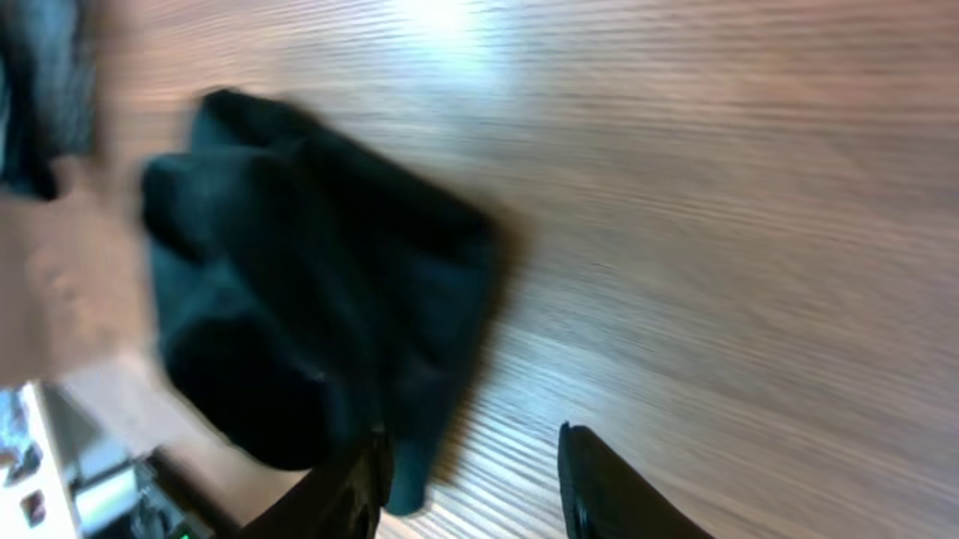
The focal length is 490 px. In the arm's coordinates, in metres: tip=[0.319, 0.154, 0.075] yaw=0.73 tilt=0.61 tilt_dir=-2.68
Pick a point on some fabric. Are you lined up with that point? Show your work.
Fabric: at (324, 261)
Going straight down, the gripper lands at: (622, 313)
Gap right in the image ≈ -0.113 m
Gap up in the image ≈ 0.007 m
Image right, in the arm's axes = (cos(yaw), sin(yaw)) = (cos(0.73), sin(0.73)) = (0.745, 0.667)
Image up, in the arm's axes = (-sin(yaw), cos(yaw)) = (-0.667, 0.745)
Move = gap right × image right + gap up × image up = -0.113 × (0.745, 0.667) + 0.007 × (-0.667, 0.745) = (-0.089, -0.070) m
Goal = tip + move = (0.319, 0.154) + (-0.089, -0.070) = (0.230, 0.084) m
Distance to move = √((-0.089)² + (-0.070)²) = 0.113 m
Lined up (within 0.02 m)? 0.113 ≥ 0.02, so no
